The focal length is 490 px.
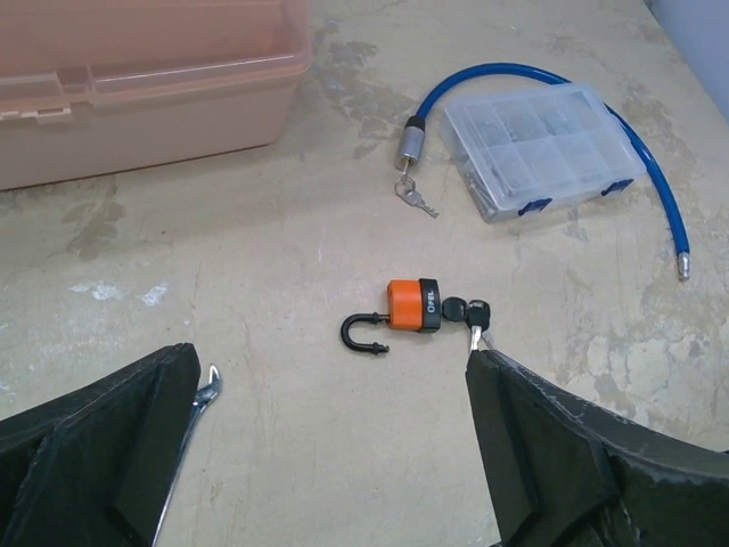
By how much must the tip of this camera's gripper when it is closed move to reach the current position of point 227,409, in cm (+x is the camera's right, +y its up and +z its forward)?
(-9.2, -7.6, 21.4)

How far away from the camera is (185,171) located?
439mm

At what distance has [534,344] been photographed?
45.6cm

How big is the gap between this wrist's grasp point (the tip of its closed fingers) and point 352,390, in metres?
0.254

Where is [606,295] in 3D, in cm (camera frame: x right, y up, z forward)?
(24.8, -2.3, 50.3)

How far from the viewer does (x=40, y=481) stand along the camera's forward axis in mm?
73

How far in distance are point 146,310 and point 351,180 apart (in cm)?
22.3

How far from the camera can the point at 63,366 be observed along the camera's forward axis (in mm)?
345

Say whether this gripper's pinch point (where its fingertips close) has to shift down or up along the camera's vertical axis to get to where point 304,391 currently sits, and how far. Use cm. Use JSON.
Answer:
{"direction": "down", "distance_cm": 6.7}

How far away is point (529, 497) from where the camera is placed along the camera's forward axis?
9.9cm

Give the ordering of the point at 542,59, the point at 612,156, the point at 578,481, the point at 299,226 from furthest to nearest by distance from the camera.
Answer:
the point at 542,59
the point at 612,156
the point at 299,226
the point at 578,481

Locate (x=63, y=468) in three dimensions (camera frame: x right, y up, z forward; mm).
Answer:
(-49, -32, 78)

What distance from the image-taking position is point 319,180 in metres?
0.472

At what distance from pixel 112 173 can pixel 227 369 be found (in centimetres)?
20.0

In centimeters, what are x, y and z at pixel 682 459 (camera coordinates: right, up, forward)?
(4.6, -2.7, 7.1)

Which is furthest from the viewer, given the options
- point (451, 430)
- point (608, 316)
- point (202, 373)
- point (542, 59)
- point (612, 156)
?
point (542, 59)

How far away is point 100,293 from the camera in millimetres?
374

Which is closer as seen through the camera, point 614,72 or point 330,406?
point 330,406

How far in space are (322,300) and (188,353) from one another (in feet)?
0.916

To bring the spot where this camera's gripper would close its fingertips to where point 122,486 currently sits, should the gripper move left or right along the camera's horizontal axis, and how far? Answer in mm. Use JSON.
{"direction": "left", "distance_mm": 40}

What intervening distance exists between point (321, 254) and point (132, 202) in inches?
6.58

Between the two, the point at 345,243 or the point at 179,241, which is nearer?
the point at 179,241

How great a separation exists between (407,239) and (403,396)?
0.149 meters

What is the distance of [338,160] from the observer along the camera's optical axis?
0.489 metres

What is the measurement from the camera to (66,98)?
309 millimetres

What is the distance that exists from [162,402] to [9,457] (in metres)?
0.053

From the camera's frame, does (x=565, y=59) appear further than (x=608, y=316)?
Yes
